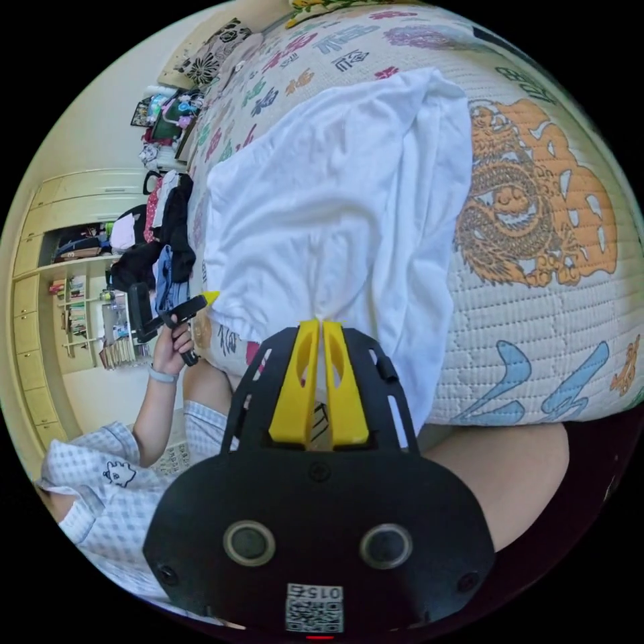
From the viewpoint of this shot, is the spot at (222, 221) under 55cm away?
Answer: yes
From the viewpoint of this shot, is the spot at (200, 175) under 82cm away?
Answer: yes
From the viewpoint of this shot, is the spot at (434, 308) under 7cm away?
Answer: no
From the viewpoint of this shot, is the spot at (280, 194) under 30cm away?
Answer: yes
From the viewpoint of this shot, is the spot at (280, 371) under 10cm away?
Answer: yes
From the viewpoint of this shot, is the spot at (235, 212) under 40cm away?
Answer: yes
